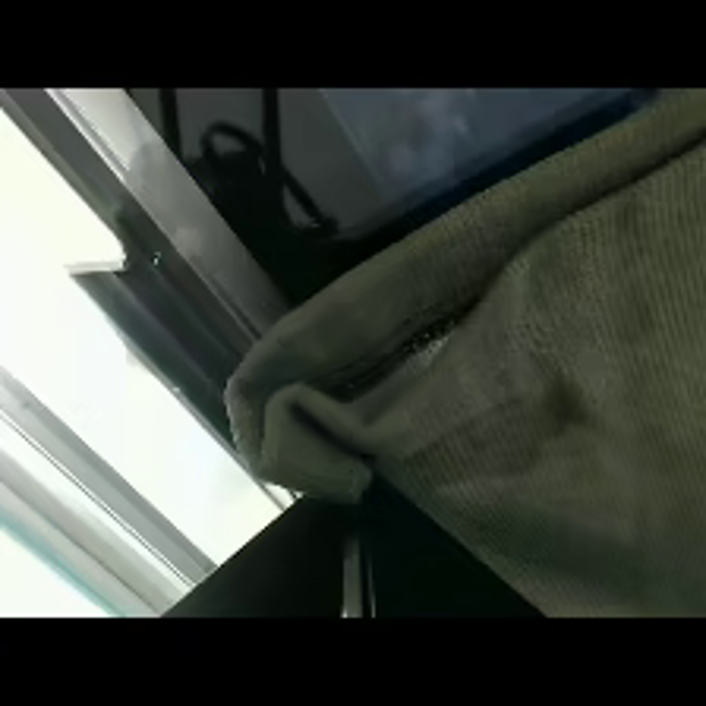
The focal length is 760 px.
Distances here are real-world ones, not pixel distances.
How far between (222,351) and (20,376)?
4.3 cm

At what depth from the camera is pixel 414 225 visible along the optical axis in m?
0.160

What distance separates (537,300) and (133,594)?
12.1 cm

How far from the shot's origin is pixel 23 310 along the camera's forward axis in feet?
0.512

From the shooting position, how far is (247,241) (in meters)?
0.157

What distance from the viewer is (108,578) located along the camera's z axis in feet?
0.619

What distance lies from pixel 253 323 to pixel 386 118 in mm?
50

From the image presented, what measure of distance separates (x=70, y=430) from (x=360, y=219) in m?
0.080

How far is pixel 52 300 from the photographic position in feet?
0.512

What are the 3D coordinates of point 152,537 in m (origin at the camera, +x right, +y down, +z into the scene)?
(-0.043, 0.042, 0.185)

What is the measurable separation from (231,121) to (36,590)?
0.124 m

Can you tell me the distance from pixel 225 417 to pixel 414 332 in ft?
0.162

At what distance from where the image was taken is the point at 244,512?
0.185 metres

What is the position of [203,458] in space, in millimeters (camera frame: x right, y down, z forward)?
(-29, 22, 177)

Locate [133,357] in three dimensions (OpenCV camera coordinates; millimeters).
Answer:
(-42, -2, 164)

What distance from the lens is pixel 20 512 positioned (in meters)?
0.176

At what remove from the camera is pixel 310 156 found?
15.1cm

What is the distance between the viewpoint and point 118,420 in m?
0.170
